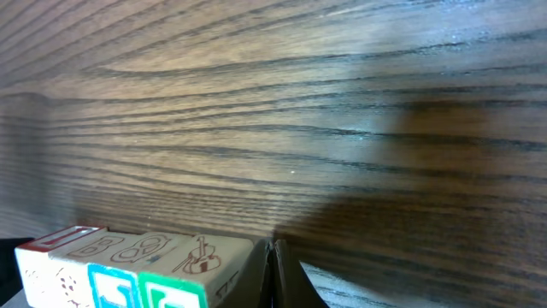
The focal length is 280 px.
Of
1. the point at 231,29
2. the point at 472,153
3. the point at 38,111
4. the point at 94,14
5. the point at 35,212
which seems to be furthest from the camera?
the point at 35,212

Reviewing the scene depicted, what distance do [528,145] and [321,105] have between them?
0.173 feet

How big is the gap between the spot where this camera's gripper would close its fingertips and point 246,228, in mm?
17

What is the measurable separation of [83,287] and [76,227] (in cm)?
5.6

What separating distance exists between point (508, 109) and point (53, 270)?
0.173m

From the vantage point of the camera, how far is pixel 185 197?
0.119m

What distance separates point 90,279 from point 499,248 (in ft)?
0.454

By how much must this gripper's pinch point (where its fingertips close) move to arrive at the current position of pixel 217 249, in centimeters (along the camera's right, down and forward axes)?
(-2.0, 0.1, 0.9)

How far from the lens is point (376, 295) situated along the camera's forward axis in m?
0.090

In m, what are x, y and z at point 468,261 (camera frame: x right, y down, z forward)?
(0.055, 0.030, 0.077)

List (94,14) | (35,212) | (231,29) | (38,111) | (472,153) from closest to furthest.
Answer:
(472,153), (231,29), (94,14), (38,111), (35,212)

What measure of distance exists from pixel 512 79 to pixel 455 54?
0.55 inches

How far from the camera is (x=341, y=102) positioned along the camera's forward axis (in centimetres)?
8.5

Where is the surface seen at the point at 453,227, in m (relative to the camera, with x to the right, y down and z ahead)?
(0.051, 0.021, 0.077)

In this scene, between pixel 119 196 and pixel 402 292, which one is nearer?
pixel 402 292

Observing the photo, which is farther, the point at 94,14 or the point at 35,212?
the point at 35,212

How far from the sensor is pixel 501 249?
2.87 inches

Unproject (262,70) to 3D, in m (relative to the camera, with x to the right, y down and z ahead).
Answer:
(-0.003, -0.028, 0.094)

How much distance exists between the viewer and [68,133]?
149mm

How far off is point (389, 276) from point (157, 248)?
87 millimetres

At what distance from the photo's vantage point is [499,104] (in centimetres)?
6.8

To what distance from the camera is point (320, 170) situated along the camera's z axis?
9.1 centimetres

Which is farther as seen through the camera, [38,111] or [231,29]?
[38,111]

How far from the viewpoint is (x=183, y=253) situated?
104mm

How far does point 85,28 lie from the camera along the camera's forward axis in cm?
12.9

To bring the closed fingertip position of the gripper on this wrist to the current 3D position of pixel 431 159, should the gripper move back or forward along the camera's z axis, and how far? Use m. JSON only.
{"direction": "back", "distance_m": 0.018}

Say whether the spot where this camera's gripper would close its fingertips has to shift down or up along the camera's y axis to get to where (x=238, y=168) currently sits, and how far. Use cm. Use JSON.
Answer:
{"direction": "up", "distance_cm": 2.9}
